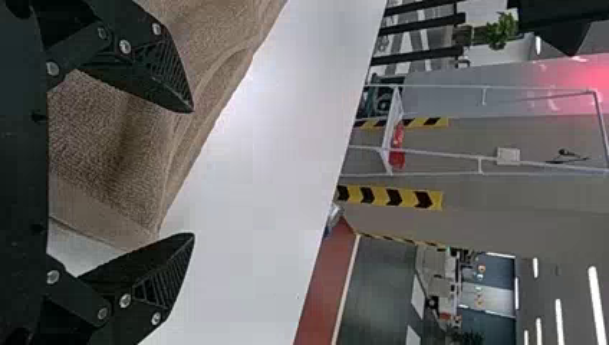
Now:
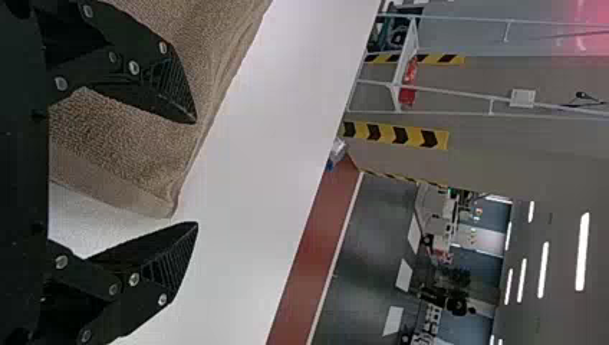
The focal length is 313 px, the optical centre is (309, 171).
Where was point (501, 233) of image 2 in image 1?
[509, 290]
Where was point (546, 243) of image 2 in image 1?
[558, 301]
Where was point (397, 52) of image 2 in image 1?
[383, 118]
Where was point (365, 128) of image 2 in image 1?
[358, 191]
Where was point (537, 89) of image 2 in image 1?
[521, 148]
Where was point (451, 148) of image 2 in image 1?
[447, 208]
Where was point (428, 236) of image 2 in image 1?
[433, 298]
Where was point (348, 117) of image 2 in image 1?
[341, 181]
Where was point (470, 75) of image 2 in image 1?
[455, 136]
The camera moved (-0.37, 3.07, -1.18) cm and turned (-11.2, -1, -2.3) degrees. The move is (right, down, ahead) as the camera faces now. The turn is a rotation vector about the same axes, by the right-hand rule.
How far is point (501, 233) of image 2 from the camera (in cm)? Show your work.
In image 1: (509, 290)
Lens distortion: small
Without the rotation = (509, 290) rotated by (11.2, 1, 2.3) degrees = (502, 232)
Parallax in x = 502 - 501 = 1 px, too small to triangulate
Estimated depth ≈ 1143.9 cm
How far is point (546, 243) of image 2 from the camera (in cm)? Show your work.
In image 1: (558, 301)
Lens distortion: small
Without the rotation = (558, 301) rotated by (11.2, 1, 2.3) degrees = (547, 244)
Parallax in x = 547 - 546 = 1 px, too small to triangulate
Estimated depth ≈ 705.8 cm
